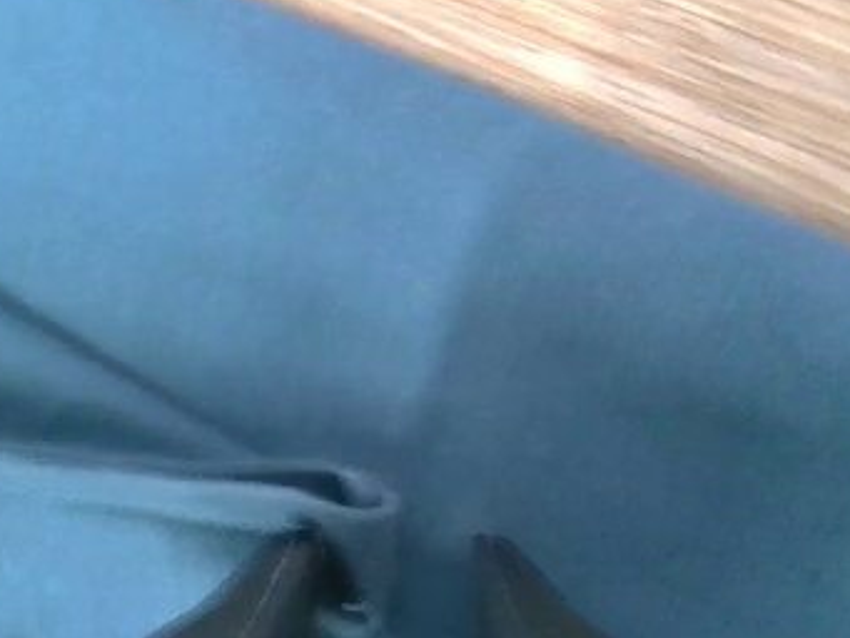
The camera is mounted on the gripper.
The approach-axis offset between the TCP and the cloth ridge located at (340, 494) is 0.4 inches.
